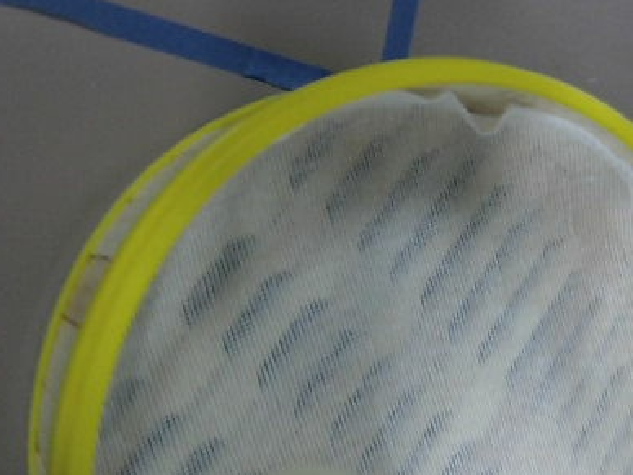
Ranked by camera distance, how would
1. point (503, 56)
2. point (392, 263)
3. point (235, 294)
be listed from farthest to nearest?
point (503, 56), point (392, 263), point (235, 294)

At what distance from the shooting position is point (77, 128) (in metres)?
0.221

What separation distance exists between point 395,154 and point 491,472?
4.27 inches

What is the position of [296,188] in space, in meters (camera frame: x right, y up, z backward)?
(-0.006, 0.014, -0.216)

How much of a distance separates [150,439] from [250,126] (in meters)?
0.088

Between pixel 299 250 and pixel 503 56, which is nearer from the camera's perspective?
pixel 299 250

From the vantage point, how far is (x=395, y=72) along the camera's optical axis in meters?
0.198

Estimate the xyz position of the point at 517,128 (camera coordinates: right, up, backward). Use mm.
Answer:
(62, 33, -232)

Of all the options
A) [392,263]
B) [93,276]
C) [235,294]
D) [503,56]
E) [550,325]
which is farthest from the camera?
[503,56]

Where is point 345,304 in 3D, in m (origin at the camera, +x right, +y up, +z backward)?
(0.008, -0.020, -0.224)

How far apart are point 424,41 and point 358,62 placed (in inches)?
1.11

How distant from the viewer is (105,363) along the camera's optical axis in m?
0.163

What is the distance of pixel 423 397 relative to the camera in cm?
23.5

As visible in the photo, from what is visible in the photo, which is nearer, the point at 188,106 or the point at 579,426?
the point at 188,106

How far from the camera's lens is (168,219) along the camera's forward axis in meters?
0.168

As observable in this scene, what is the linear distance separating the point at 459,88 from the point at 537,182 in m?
0.049

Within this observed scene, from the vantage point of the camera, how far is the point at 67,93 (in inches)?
8.68

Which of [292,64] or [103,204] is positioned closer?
[103,204]

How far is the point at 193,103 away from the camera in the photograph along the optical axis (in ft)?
0.771

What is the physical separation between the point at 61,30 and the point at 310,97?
0.273 feet

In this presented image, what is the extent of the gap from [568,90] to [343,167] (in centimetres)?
7.0

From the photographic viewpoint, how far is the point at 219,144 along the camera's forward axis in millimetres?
176

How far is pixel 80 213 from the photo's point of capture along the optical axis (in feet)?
0.726
